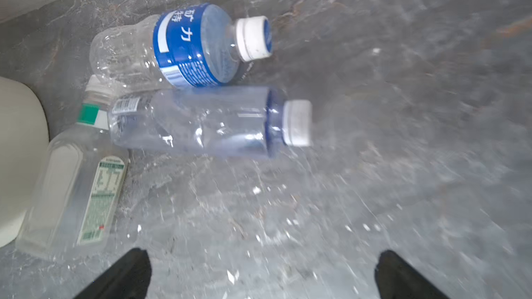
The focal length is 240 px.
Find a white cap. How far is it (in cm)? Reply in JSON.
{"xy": [253, 38], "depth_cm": 18.0}
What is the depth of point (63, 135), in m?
0.23
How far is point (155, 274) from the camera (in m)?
0.24
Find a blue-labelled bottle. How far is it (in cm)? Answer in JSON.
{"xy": [187, 47], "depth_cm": 17.9}
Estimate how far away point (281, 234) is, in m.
0.20
